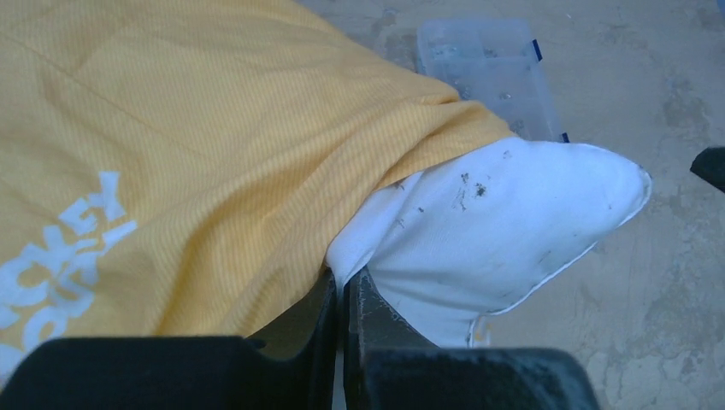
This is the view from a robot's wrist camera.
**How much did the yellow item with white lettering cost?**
I can't tell its price from the photo.

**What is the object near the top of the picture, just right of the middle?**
It is a clear, see-through container.

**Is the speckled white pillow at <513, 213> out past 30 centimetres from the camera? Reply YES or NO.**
NO

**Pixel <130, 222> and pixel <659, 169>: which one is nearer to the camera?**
Pixel <130, 222>

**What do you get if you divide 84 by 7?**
Dividing 84 by 7 gives 12.

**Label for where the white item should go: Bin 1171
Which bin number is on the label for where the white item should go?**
The label says bin 1171.

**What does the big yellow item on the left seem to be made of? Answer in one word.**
Fabric

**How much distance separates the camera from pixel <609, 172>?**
About 17.2 centimetres

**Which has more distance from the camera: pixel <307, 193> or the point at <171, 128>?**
The point at <171, 128>

